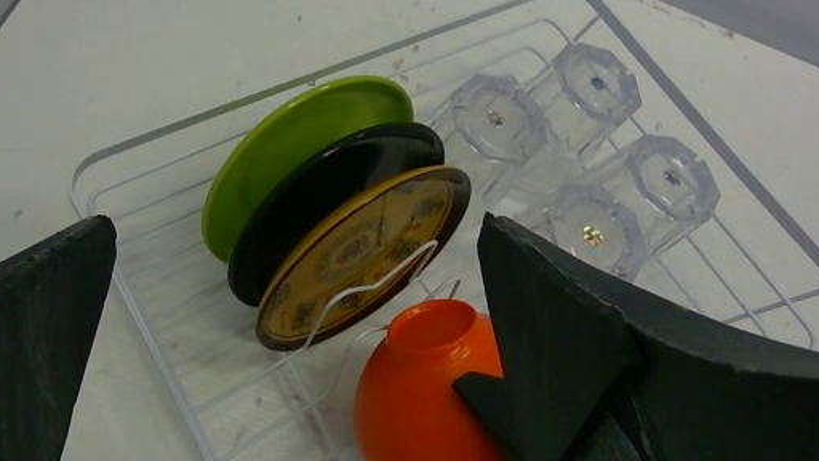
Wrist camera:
If the gripper is at the image centre, which way, left or right, must it move in the image to reach the dish rack near [267, 413]? -> left
If the dish rack near [267, 413] were pushed directly toward the centre of the photo, which way would it move in the image, right or left? -> right
